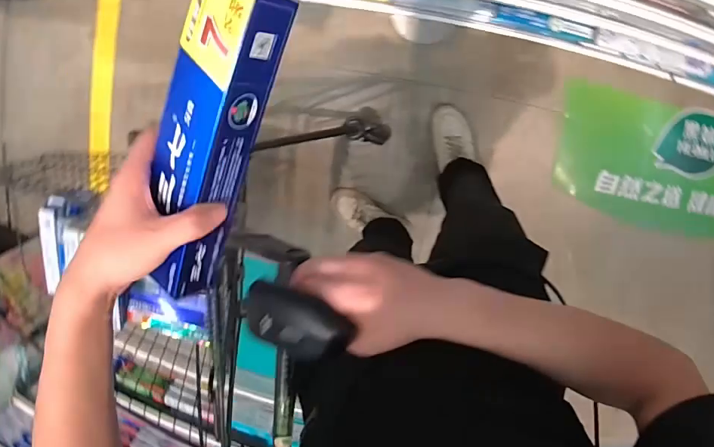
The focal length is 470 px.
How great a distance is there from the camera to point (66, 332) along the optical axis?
269 mm

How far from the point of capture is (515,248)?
1.893 feet

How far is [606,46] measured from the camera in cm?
89.9

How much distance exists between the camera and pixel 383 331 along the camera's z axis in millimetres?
373

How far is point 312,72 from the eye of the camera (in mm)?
1345

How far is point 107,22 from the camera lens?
131.3 cm

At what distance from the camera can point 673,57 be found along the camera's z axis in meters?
0.856

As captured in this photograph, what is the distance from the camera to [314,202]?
145.5 centimetres

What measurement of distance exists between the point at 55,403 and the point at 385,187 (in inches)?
45.90

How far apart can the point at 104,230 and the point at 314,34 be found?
1.184 metres

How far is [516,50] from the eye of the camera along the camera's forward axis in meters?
1.182

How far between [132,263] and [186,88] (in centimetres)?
12.2

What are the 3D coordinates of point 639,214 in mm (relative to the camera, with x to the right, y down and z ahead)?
(929, 3, 1324)

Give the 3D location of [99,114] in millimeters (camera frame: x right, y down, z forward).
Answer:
(-918, -367, 1442)

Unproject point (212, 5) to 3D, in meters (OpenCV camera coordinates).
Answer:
(-0.088, -0.132, 0.252)
